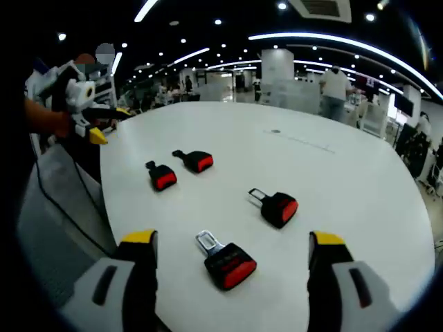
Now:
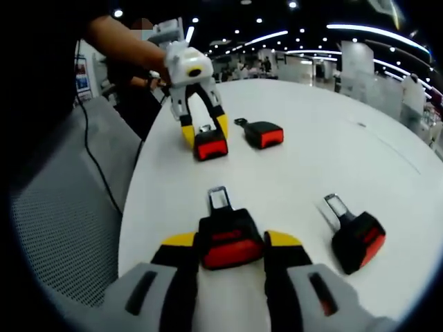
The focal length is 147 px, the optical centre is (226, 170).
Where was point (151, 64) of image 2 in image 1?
moved
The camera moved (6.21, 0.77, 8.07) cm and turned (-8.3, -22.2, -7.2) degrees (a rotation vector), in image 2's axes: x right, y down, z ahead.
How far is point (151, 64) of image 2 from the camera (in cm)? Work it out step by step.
Match in image 1: it moved, so can't triangulate
Estimated depth ~ 22.2 cm
